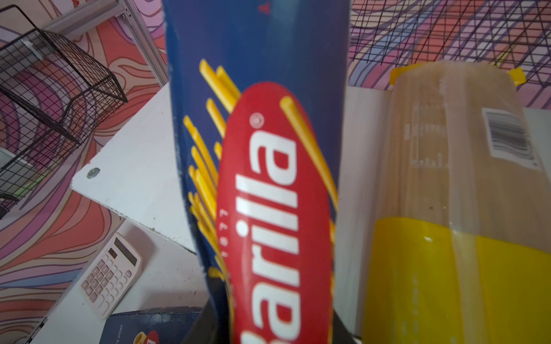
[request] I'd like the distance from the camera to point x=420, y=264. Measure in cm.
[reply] About 9.2 centimeters.
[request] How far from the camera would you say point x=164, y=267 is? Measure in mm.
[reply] About 478 millimeters.
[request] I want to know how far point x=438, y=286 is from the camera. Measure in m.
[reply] About 0.086 meters.
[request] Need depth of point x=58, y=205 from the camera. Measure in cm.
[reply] About 47.3 centimeters.
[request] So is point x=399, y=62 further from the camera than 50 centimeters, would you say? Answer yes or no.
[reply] No.
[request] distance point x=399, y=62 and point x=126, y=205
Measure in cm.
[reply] About 44.6 centimeters.
